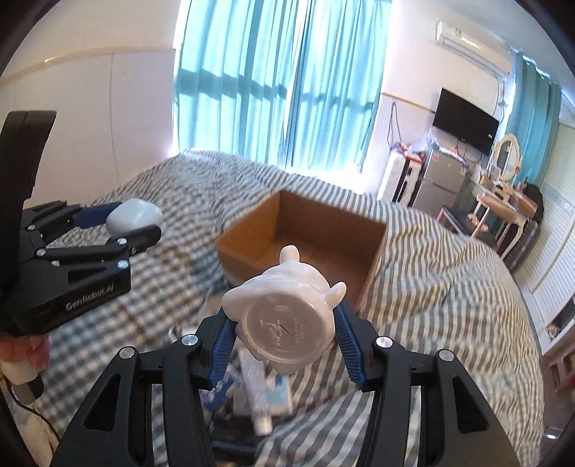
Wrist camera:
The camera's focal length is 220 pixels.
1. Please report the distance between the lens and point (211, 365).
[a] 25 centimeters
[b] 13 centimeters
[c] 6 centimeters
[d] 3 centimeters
c
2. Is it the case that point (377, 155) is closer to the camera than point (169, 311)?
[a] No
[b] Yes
a
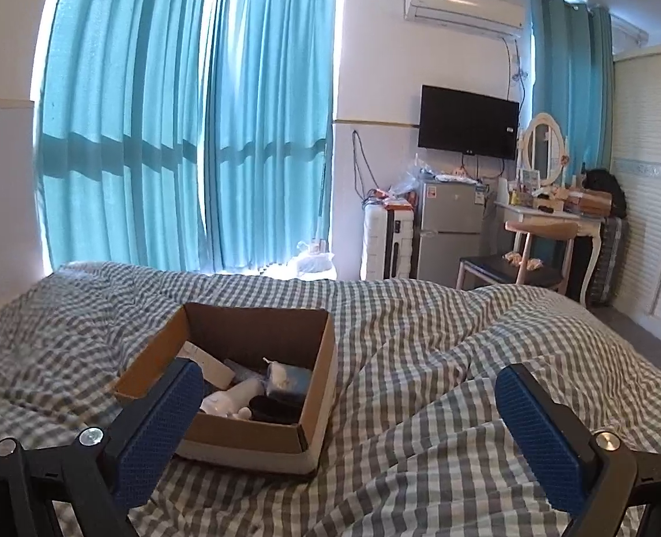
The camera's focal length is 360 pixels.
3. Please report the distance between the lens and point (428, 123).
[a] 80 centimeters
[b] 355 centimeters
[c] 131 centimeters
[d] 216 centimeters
d
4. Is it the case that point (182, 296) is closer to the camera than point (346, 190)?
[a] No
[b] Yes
b
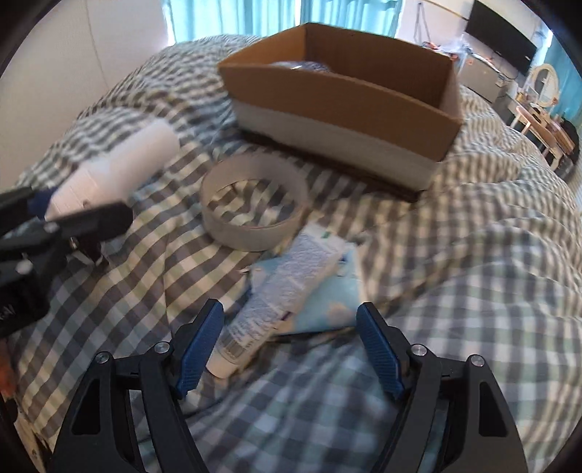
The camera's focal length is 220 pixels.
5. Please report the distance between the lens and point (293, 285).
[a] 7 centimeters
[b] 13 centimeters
b
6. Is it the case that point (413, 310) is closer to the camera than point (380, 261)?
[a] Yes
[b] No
a
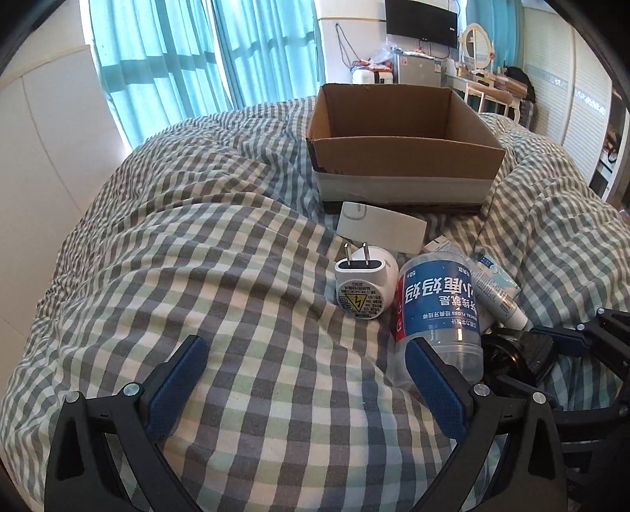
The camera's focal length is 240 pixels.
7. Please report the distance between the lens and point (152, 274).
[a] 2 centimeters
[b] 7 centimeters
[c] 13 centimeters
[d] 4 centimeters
c
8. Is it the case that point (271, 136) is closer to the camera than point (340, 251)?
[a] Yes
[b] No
b
